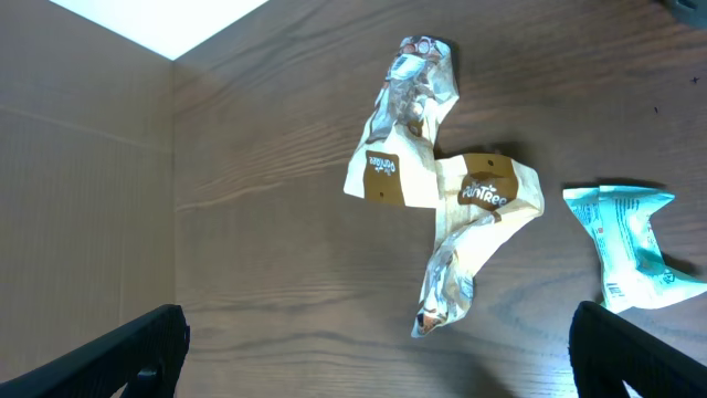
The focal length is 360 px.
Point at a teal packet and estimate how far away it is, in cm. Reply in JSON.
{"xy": [612, 209], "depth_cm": 32.1}
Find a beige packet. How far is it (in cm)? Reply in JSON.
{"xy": [391, 176], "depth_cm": 43.8}
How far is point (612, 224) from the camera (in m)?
0.318
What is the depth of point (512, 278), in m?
0.394
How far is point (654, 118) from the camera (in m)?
0.347
